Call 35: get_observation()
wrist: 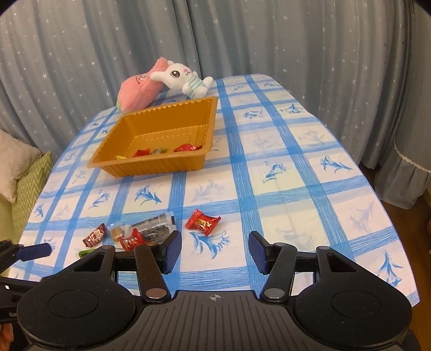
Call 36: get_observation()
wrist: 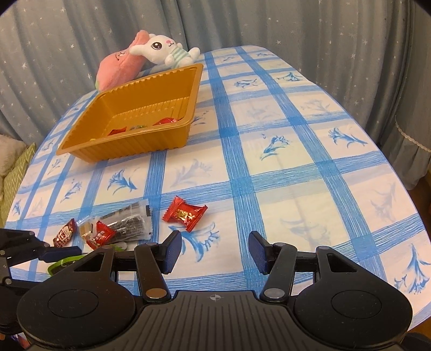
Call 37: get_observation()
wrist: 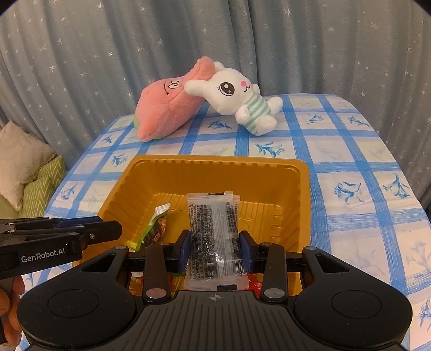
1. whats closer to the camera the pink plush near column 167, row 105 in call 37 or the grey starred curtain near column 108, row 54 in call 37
The pink plush.
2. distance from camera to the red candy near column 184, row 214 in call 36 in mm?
212 millimeters.
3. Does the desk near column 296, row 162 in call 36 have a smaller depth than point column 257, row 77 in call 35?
Yes.
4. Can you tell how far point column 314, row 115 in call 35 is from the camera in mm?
1028 millimeters.
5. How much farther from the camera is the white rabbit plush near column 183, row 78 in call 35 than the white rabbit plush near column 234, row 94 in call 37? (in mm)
211 millimeters.
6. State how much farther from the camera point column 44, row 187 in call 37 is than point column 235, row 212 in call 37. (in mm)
498 millimeters.
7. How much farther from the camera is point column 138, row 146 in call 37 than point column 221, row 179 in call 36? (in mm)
222 millimeters.
